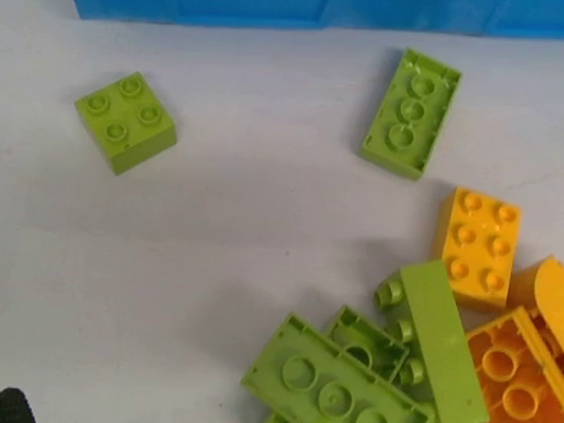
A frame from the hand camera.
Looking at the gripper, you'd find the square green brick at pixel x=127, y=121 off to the left in this shot.
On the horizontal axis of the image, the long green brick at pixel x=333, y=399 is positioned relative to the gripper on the right.
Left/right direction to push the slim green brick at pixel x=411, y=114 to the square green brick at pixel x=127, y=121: left.
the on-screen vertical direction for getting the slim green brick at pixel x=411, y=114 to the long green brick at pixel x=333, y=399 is down
